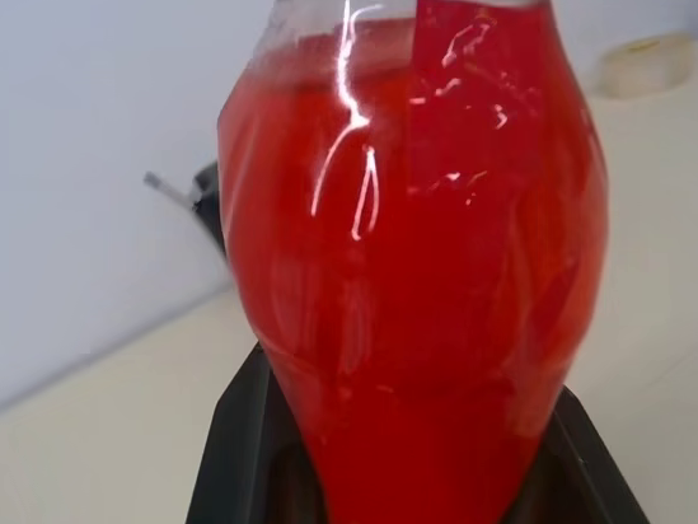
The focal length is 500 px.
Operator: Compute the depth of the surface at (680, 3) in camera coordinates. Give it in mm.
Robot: 796
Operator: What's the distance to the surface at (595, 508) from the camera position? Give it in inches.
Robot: 2.3
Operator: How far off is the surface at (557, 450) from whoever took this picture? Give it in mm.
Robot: 67
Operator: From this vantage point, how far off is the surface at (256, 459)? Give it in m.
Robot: 0.059
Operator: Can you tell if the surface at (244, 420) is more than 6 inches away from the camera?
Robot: no
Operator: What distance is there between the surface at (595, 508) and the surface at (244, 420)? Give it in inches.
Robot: 1.7
